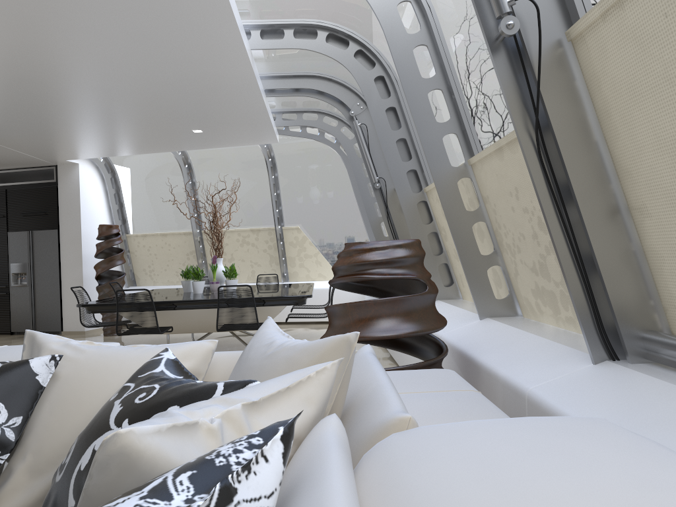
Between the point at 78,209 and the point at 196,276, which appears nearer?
the point at 196,276

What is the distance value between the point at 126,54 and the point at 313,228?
5789mm

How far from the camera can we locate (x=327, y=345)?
1416 millimetres

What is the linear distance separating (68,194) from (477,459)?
1038 centimetres

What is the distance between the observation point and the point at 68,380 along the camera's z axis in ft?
5.43

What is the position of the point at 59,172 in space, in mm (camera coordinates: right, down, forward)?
(-4759, -1383, 10013)

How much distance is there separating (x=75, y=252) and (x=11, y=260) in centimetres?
127

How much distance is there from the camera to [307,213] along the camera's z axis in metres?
10.3

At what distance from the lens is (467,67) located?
3.37 m

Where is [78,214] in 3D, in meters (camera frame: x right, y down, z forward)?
(-4.41, -0.67, 9.94)

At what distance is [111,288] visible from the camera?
31.1 ft

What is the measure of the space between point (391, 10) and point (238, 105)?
3.26 meters

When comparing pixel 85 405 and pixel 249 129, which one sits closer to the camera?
pixel 85 405

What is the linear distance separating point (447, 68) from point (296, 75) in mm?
3319

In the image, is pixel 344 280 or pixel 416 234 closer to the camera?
pixel 344 280

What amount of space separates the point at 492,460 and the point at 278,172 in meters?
9.58

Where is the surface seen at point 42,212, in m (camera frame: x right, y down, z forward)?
(-5.09, -0.71, 10.08)

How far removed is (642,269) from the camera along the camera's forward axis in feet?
6.90

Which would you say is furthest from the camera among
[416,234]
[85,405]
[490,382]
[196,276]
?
[196,276]

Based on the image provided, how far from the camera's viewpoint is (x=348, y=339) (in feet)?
4.60

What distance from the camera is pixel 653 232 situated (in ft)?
6.45

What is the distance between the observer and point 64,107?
643 cm

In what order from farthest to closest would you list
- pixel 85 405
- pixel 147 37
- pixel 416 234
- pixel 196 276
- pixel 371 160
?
pixel 196 276 → pixel 371 160 → pixel 416 234 → pixel 147 37 → pixel 85 405
